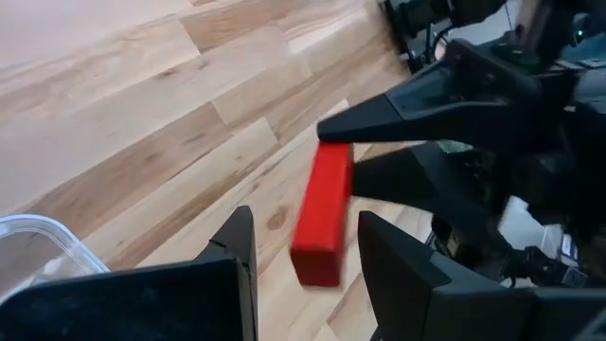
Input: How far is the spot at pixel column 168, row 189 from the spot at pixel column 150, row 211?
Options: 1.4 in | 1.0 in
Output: 1.0 in
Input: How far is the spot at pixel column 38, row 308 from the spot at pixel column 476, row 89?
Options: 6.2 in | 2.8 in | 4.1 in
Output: 6.2 in
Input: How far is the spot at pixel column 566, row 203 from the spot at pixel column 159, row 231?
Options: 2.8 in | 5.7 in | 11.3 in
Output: 11.3 in
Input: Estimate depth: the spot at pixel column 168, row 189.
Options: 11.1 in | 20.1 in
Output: 11.1 in
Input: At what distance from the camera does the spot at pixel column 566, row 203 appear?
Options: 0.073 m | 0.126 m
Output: 0.126 m
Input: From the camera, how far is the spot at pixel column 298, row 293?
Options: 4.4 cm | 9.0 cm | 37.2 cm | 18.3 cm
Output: 37.2 cm
